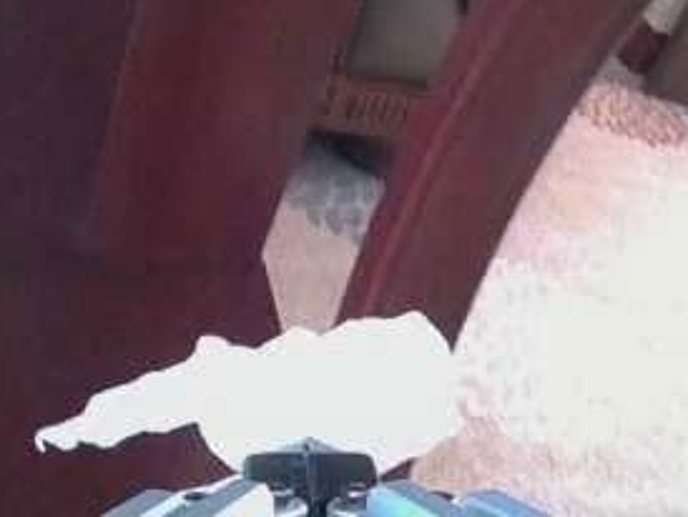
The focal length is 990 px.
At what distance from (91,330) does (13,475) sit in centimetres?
16.9

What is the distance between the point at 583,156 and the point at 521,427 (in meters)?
0.715

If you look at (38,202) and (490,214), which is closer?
(490,214)

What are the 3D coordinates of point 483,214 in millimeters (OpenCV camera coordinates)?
(71, -23, 517)

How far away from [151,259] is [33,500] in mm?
302

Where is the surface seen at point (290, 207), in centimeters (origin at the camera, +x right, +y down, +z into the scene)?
(-6.8, -6.4, 121.0)

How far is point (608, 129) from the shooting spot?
177.0cm

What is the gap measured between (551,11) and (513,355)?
0.743 meters

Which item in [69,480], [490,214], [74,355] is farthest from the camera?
[74,355]

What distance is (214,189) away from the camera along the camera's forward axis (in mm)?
912

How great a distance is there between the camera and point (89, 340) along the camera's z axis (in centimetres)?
82.3

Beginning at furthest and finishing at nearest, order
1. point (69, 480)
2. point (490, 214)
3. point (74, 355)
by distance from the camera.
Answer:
point (74, 355) → point (69, 480) → point (490, 214)

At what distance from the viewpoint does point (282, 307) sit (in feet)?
3.447

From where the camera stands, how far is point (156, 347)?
842 millimetres

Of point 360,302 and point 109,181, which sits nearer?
point 360,302

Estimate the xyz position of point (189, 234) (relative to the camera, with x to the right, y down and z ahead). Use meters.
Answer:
(-0.149, -0.023, 0.933)

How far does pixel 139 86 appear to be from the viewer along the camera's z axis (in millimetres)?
831

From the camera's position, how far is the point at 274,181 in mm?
922

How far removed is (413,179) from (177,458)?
35.5cm

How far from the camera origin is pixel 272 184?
3.030 ft

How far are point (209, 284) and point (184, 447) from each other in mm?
211

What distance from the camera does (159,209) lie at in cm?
90.9

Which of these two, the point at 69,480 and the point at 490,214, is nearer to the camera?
the point at 490,214
